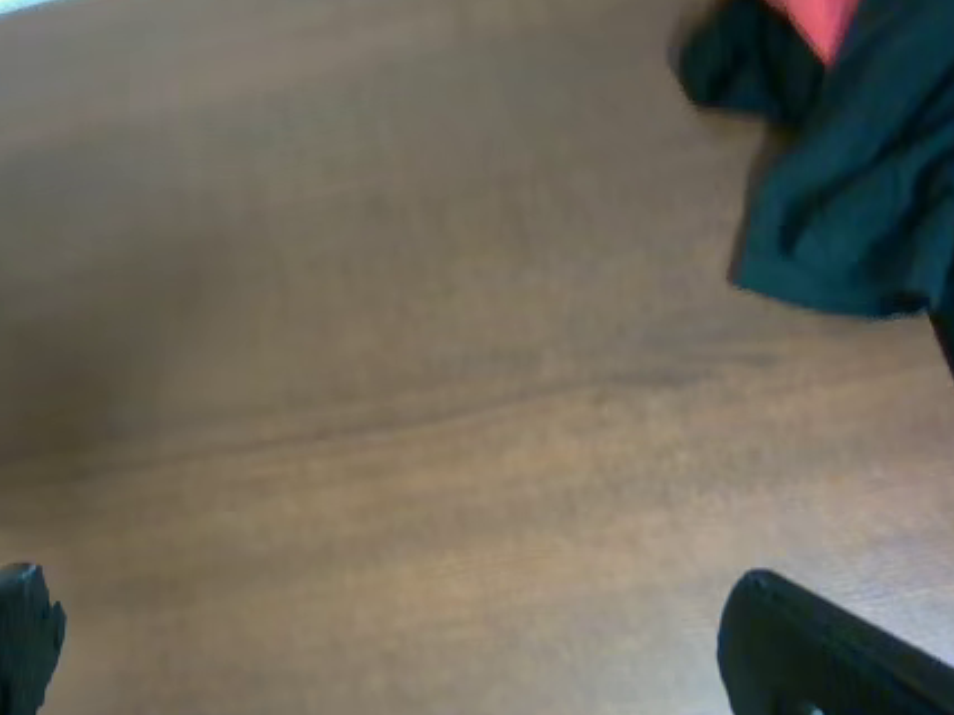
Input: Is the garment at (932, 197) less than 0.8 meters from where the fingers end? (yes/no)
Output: yes
